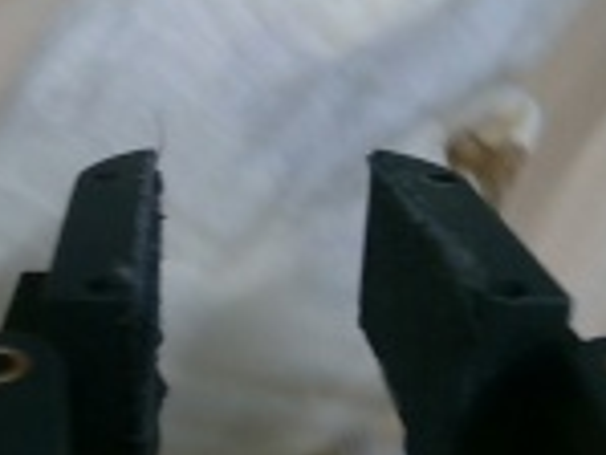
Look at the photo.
**Question:** Guess how far pixel <290, 331> is from the lens. Report lengths in cm. Roughly is fine. Leave out the unit.
**Answer:** 12

**Question:** Which is nearer to the camera, would you say: pixel <107, 331> or pixel <563, 79>?
**Answer:** pixel <107, 331>

**Question:** Order pixel <481, 375> and pixel <351, 176> by distance to the camera: which is closest?
**Answer:** pixel <481, 375>

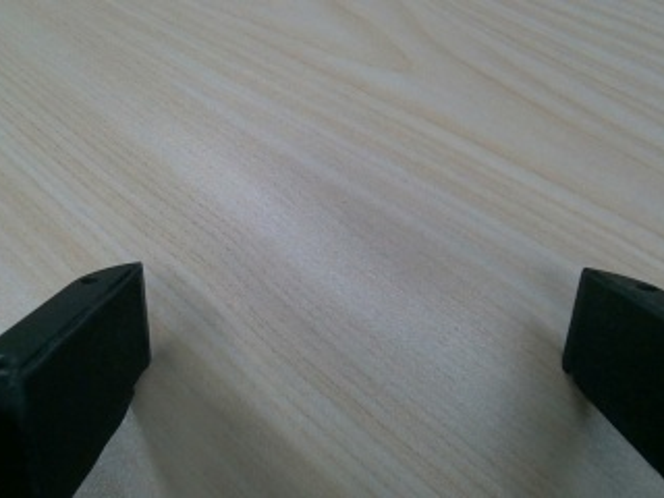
**Question:** Guess how far pixel <370, 50> is from the lens. Report lengths in cm. Roughly is fine. Leave out the unit.
**Answer:** 15

**Question:** Which is nearer to the camera, would you say: pixel <577, 129> or pixel <378, 328>?
**Answer:** pixel <378, 328>

**Question:** Order pixel <243, 210> and pixel <501, 413> by distance to the camera: which is closest?
**Answer:** pixel <501, 413>

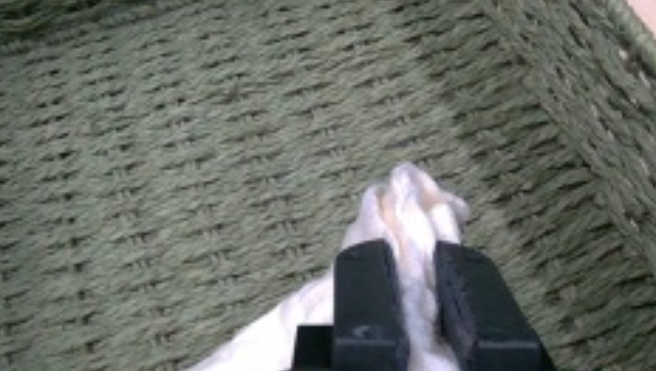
**Question:** Guess how far pixel <49, 103> is from the lens. Report lengths in cm. Roughly is fine. Leave out the unit.
**Answer:** 26

**Question:** Which is nearer to the camera, would you say: pixel <145, 89> or pixel <612, 366>?
**Answer:** pixel <612, 366>

**Question:** Order pixel <66, 363> and pixel <137, 157> by distance to the camera: which is closest?
**Answer:** pixel <66, 363>

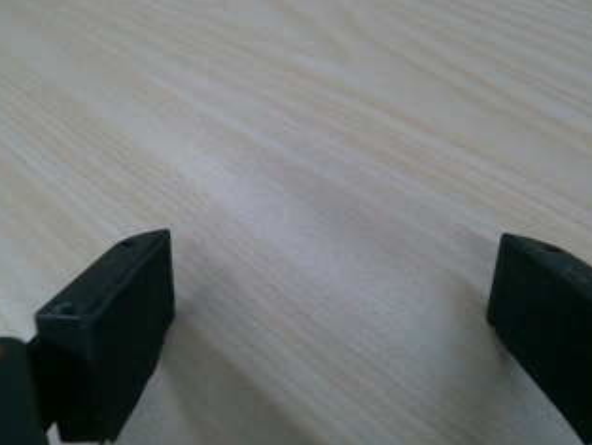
**Question:** Guess how far pixel <369, 160> is from the lens. Report lengths in cm. Roughly is fine. Leave out the unit.
**Answer:** 13

**Question:** Which is nearer to the camera, would you say: pixel <547, 338> or pixel <371, 114>?
**Answer:** pixel <547, 338>

**Question:** Order pixel <239, 188> and pixel <324, 38> by distance to the camera: which is closest?
**Answer:** pixel <239, 188>

